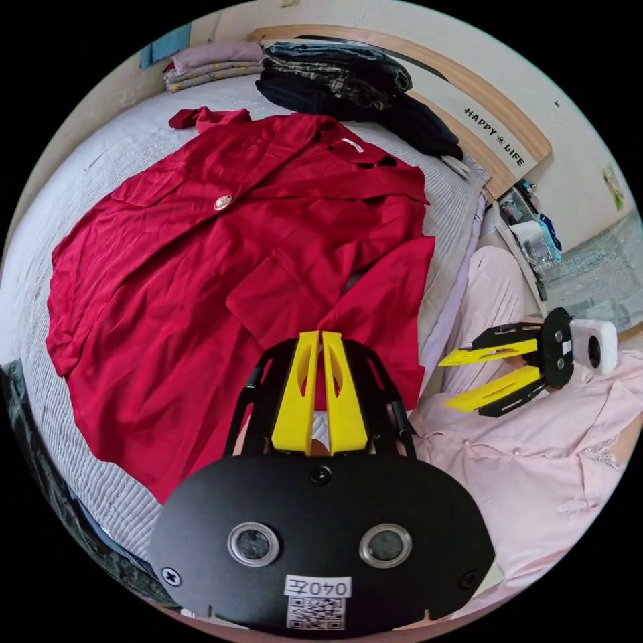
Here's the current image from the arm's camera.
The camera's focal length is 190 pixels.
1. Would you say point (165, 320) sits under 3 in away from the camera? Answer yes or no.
no
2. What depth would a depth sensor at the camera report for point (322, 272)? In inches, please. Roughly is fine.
8
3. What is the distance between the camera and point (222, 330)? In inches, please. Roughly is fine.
6
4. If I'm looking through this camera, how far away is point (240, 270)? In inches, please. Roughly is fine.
7
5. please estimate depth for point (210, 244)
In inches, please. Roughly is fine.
7
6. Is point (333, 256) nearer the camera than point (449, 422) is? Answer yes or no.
yes
